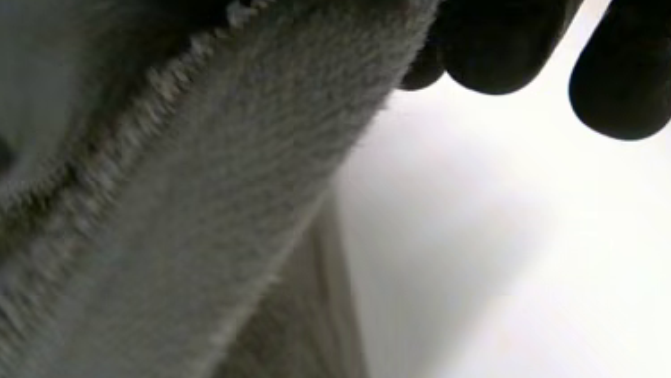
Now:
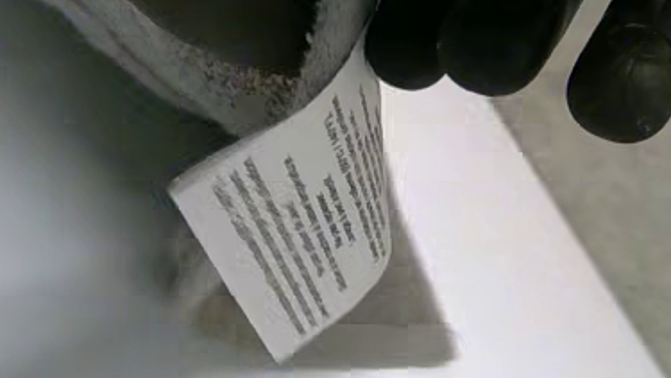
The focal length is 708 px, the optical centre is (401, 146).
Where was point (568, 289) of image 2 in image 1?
out of view
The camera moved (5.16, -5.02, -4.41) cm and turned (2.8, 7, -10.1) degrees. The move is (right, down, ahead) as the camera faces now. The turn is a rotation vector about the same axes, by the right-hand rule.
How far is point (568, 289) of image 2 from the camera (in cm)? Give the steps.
Same point in image 1: out of view, so can't triangulate
Depth ≈ 57.0 cm
